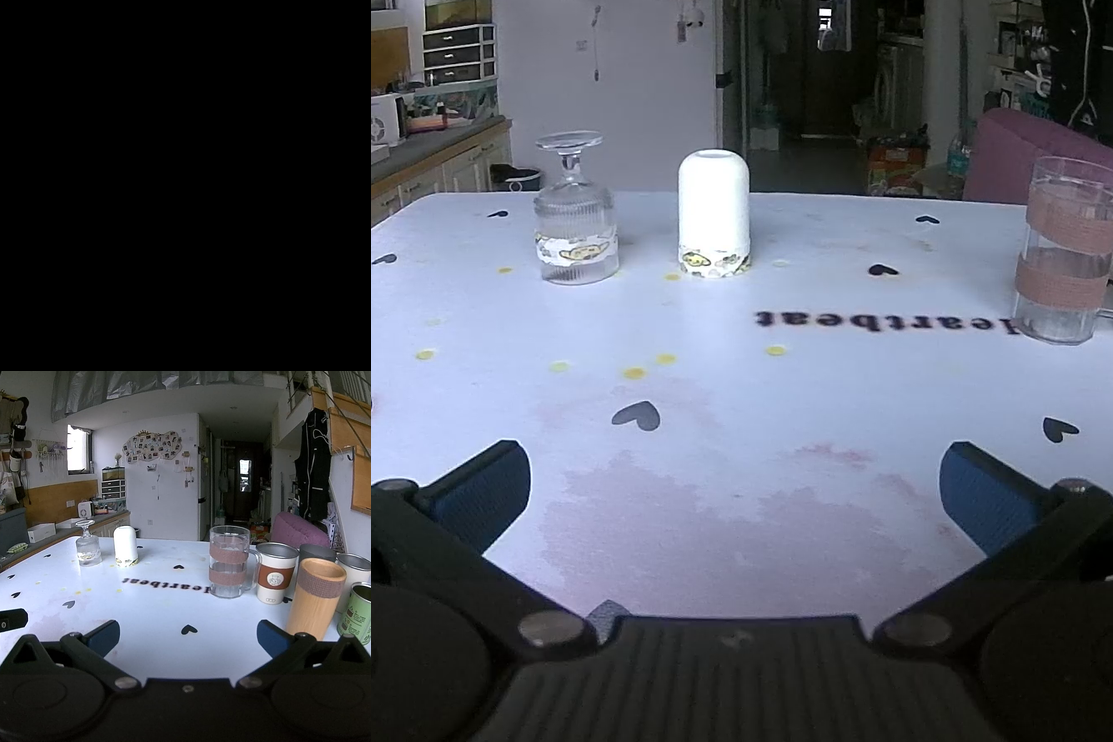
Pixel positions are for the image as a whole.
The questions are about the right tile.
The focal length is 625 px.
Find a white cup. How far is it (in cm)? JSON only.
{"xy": [713, 215], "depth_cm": 49.6}
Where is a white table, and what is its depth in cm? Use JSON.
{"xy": [818, 387], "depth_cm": 36.9}
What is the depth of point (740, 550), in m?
0.25
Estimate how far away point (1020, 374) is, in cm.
37.4
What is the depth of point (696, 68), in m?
2.69
